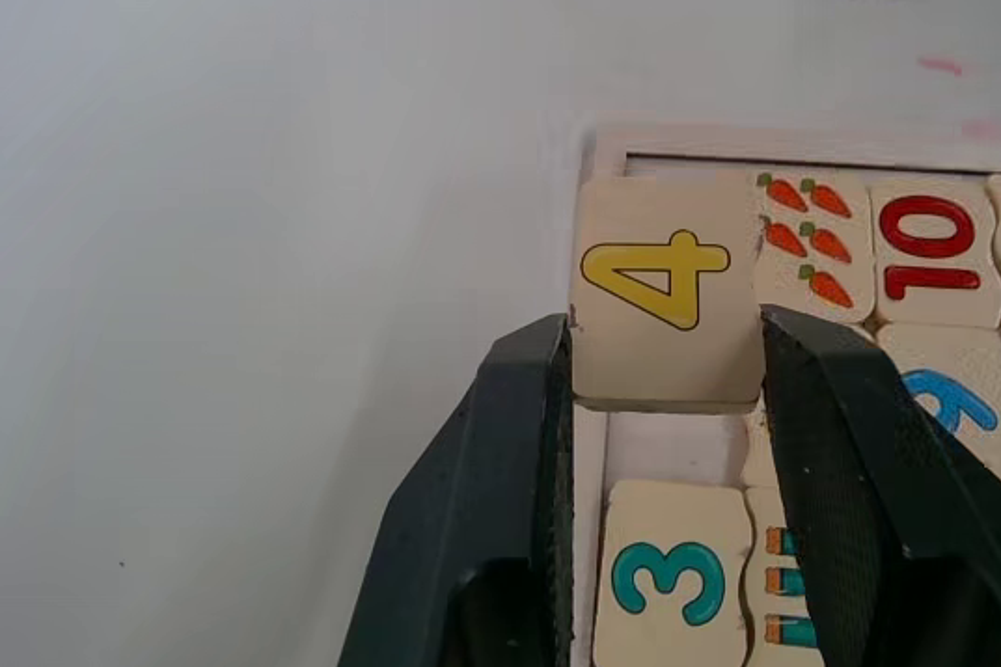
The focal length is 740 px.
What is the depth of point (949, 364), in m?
0.15
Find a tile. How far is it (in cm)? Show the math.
Pixel: (677, 539)
Edge pixels: (601, 578), (737, 592)
Size in the image = sqrt((737 - 601)^2 + (592 - 578)^2) = 137 px
Physical size: about 2.6 cm
Depth = focal length * physical size / size in the image = 740 * 2.6 / 137 = 14.0 cm
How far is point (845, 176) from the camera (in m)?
0.17
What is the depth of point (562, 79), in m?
0.19
